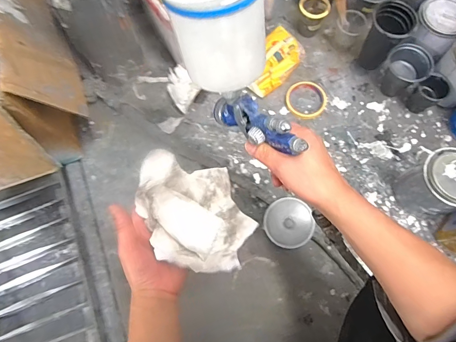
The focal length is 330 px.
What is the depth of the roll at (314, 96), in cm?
77.0
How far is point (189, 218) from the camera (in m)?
0.413
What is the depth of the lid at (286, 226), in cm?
65.9
